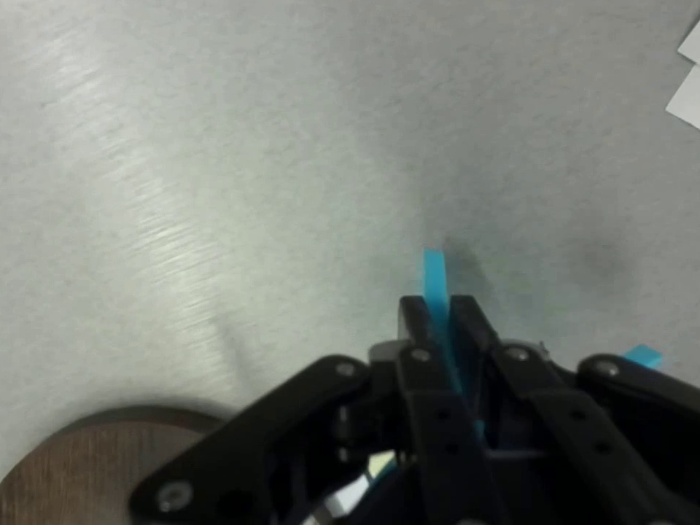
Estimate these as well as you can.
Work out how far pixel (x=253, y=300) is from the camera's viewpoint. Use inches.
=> Around 8.2 in
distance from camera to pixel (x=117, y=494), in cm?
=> Around 21.7 cm
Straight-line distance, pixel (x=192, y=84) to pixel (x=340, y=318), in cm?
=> Around 10.1 cm
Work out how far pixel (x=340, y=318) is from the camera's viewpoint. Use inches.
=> Around 8.1 in
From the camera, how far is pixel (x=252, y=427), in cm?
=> Around 10.0 cm
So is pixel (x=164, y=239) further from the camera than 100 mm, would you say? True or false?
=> True
